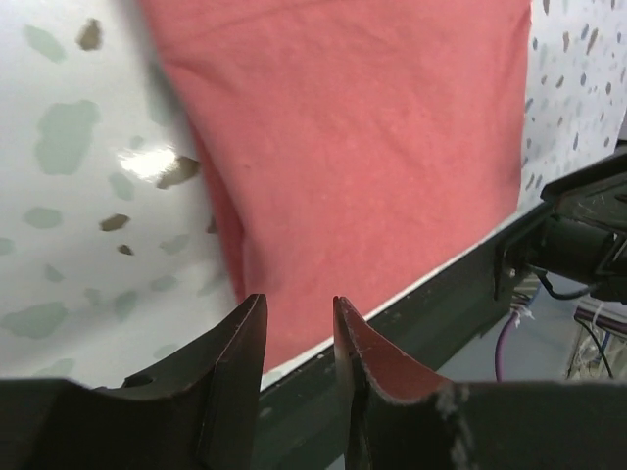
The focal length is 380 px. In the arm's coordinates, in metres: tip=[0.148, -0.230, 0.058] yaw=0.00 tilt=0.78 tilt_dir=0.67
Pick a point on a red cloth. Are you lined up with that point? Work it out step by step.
Red cloth: at (358, 122)
Going straight down, the gripper lands at: (251, 267)
Offset right in the image ≈ 0.072 m
Offset up in the image ≈ 0.060 m
Image right, in the arm's axes = (cos(yaw), sin(yaw)) = (cos(0.00), sin(0.00)) = (1.000, 0.000)
Image up, in the arm's axes = (-sin(yaw), cos(yaw)) = (0.000, 1.000)
Move = offset right * image right + offset up * image up = 0.072 * (1.000, 0.000) + 0.060 * (0.000, 1.000) = (0.072, 0.060) m
Target = tip + move = (0.148, -0.230) + (0.072, 0.060) = (0.220, -0.170) m
Length of the move = sqrt(0.072^2 + 0.060^2) = 0.094 m
Lined up (within 0.02 m)? 0.094 >= 0.02, so no
